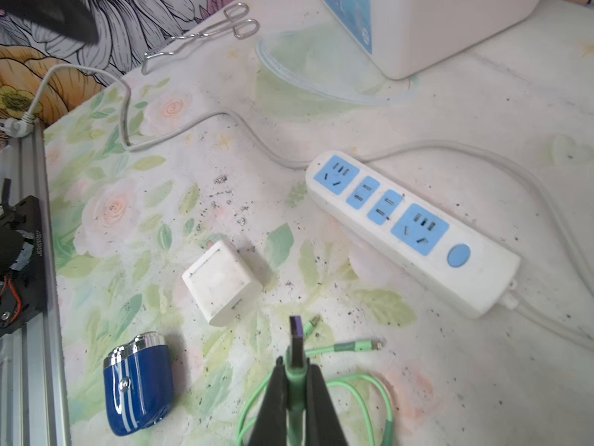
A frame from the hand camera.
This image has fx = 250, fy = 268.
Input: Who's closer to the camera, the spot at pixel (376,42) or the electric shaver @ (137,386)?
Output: electric shaver @ (137,386)
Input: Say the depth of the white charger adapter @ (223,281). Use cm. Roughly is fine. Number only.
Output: 23
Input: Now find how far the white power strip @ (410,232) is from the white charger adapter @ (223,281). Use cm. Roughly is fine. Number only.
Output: 17
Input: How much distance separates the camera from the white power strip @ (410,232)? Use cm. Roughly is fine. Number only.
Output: 21
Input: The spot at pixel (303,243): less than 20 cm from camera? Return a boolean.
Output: False
